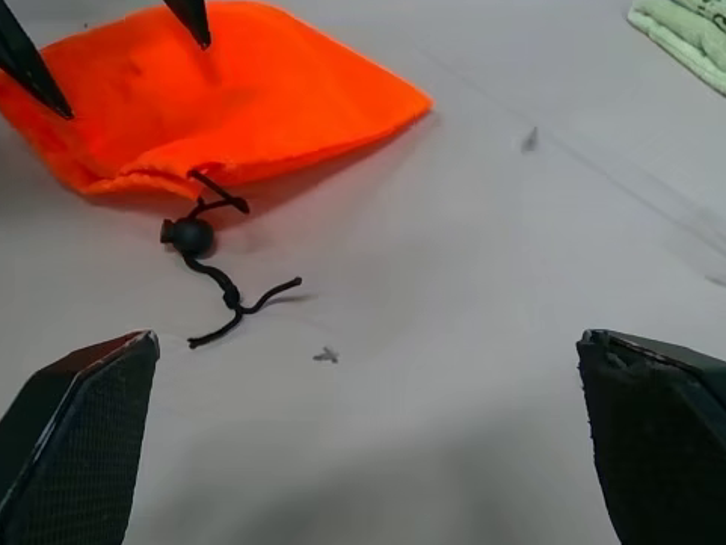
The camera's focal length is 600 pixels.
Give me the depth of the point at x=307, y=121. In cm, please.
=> 29.4 cm
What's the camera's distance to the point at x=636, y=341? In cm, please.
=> 9.2 cm
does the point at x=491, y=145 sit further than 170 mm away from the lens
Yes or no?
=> yes
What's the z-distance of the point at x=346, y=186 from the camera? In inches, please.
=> 11.3 in
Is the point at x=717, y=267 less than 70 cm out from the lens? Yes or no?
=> yes
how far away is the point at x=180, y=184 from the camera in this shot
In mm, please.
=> 238 mm
